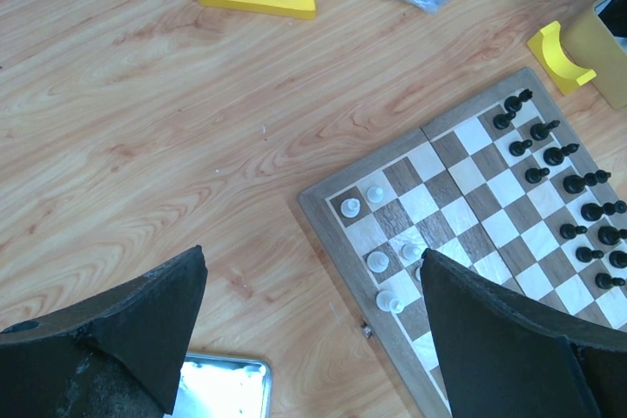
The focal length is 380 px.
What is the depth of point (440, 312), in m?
0.13
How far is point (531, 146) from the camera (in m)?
0.38
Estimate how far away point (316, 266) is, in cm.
37.8
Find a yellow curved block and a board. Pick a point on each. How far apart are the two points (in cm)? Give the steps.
Yellow curved block: at (569, 76), depth ≈ 40.7 cm
Board: at (462, 206), depth ≈ 36.9 cm
Gap in the image plane ≈ 19.6 cm
Depth gap = 40.7 - 36.9 = 3.8 cm
Straight-line distance = √(gap in the image plane² + depth gap²) = √(19.6² + 3.8²) = 20.0 cm
